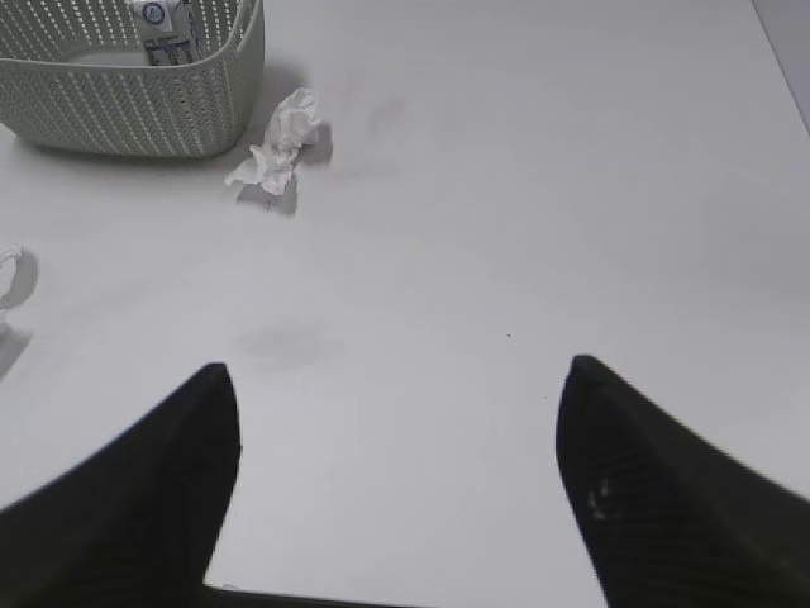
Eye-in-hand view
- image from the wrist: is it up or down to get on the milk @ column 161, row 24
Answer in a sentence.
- The answer is up.
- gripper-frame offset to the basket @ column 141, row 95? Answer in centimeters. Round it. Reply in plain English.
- About 16 cm to the left, 2 cm up and 32 cm forward.
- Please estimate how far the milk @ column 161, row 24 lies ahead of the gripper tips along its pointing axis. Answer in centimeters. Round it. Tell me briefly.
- 37 cm forward.
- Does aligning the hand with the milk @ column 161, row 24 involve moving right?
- no
